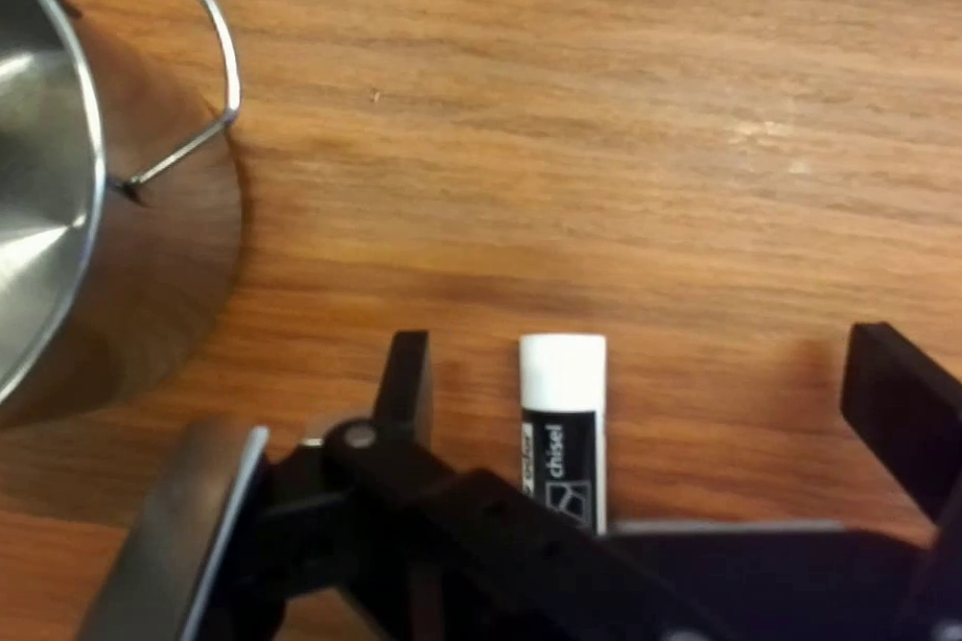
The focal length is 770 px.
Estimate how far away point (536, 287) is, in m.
0.184
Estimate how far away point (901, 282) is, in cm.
17.8
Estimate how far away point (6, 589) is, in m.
0.191
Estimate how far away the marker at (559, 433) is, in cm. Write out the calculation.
Actual span ≈ 1.9 cm
Endpoints: (520, 433), (605, 433)
Apparent span = 605 − 520 = 85 px
Depth = focal length × actual span / apparent span = 770 × 1.9 / 85 = 17.2 cm
